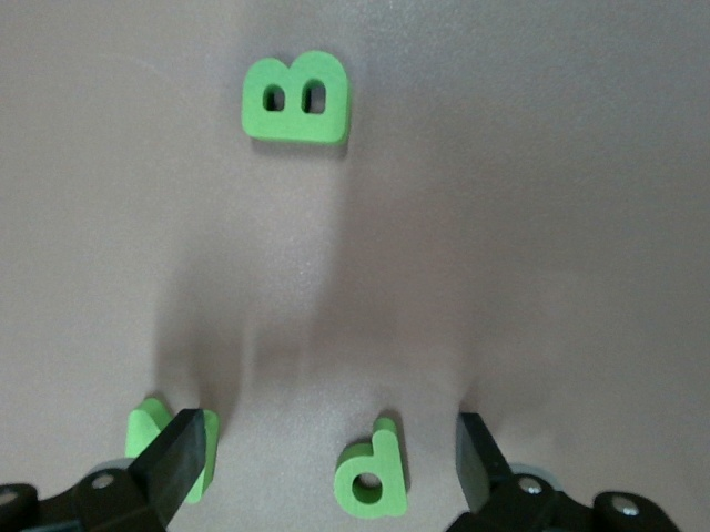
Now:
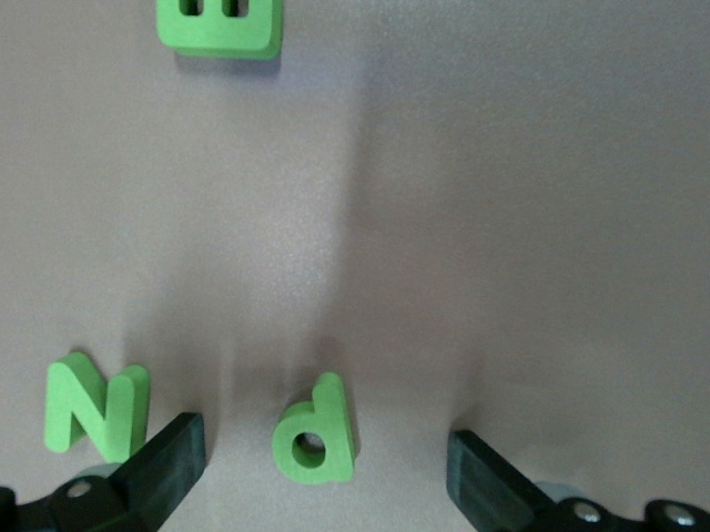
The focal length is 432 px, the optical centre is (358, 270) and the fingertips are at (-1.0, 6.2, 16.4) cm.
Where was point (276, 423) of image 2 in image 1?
[338, 465]
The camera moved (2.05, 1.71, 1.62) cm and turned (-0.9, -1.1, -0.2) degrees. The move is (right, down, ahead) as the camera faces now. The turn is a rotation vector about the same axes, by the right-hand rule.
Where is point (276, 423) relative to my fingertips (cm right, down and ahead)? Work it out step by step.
In image 1: (338, 465)
Lens distortion: small
Without the rotation = (338, 465) rotated by (0.9, 1.1, 0.2) degrees = (346, 457)
Parallax in x = 346 − 276 = 70 px
Pixels from centre = 346 − 358 = -12 px
Depth = (focal length × move right − pixels from centre × move ahead) / parallax = (432 × 2.05 − (-12) × 1.62) / 70 = (885.6 − (-19.44)) / 70 = 905.04 / 70 = 12.9 cm
Right of the camera = (x − centre x) × depth / focal length = (276 − 358) × 12.9 / 432 = -2.4 cm
Down from the camera = (y − centre y) × depth / focal length = (423 − 270) × 12.9 / 432 = 4.6 cm
Offset = (right, down, depth) − fingertips = (-2.4, 4.6, 12.9) − (-1.0, 6.2, 16.4) = (-1.4, -1.6, -3.5) cm
Between the fingers? no
